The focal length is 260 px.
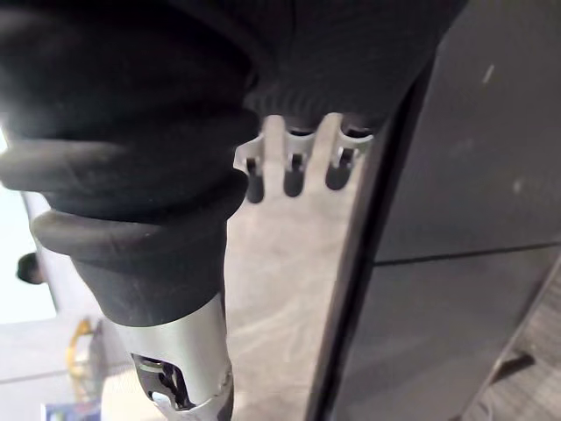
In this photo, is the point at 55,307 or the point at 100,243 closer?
the point at 100,243

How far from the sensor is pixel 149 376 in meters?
0.069

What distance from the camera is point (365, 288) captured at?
287mm

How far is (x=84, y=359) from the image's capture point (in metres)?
0.703

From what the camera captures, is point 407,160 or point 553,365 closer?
point 407,160

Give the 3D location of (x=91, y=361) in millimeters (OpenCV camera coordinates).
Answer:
(-470, 365, 678)

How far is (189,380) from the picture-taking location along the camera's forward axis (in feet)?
0.230

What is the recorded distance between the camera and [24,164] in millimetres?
44

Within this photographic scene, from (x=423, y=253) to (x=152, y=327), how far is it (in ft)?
0.999

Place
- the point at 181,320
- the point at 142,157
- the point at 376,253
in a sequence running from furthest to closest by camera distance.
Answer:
the point at 376,253 → the point at 181,320 → the point at 142,157

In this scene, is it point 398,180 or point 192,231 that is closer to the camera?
point 192,231

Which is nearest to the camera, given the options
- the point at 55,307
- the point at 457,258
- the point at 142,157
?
the point at 142,157

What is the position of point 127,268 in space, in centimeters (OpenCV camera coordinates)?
(-3.2, 1.1, 5.7)

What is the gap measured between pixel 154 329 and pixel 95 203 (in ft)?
0.112

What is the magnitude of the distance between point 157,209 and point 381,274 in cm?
27.8

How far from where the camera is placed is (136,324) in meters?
0.065

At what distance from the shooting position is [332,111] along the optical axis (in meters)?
0.084

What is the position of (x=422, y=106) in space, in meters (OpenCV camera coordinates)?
(0.122, -0.094, 0.218)

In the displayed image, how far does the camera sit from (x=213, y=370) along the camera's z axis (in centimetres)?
7.4

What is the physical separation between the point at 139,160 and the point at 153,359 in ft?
0.168

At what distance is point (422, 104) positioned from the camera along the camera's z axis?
218 millimetres

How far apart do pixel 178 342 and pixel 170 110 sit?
0.055 meters

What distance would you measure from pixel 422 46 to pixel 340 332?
29.8cm
